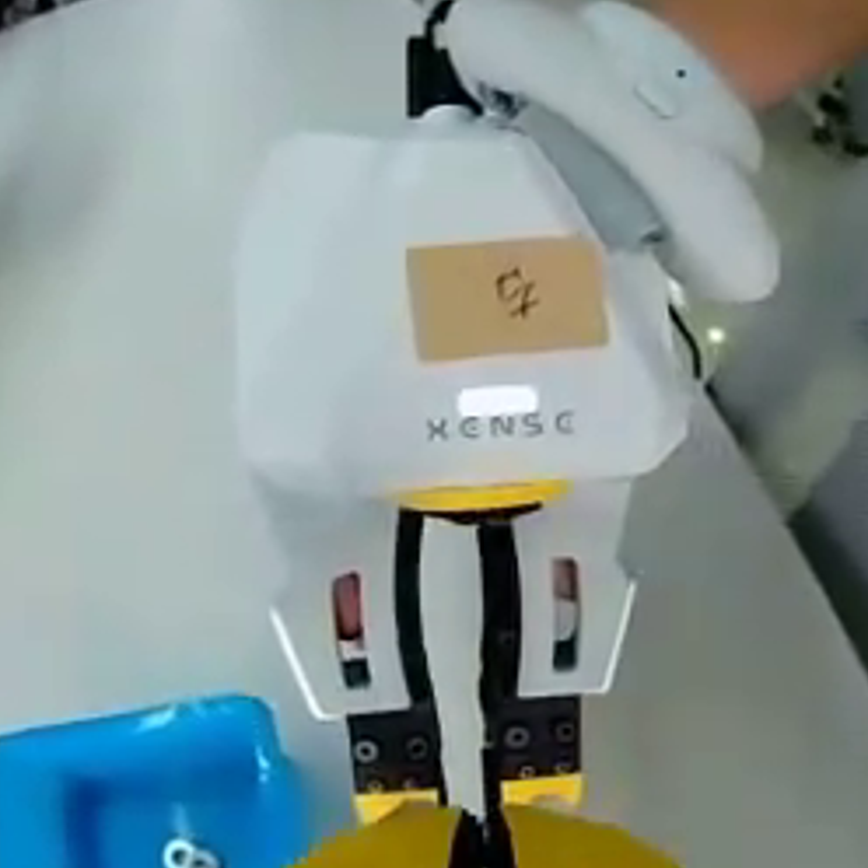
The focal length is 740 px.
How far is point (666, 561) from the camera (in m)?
0.331
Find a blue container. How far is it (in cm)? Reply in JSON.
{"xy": [92, 803], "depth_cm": 25.9}
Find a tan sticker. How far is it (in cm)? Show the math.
Location: (505, 295)
Edges: (411, 306), (599, 289)
Apparent size = √((599 - 411)² + (306 - 289)²) = 189 px
Real size ≈ 2.5 cm
Depth = focal length × real size / apparent size = 740 × 2.5 / 189 = 9.8 cm
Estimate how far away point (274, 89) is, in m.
0.679
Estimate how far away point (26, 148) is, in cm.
65.9
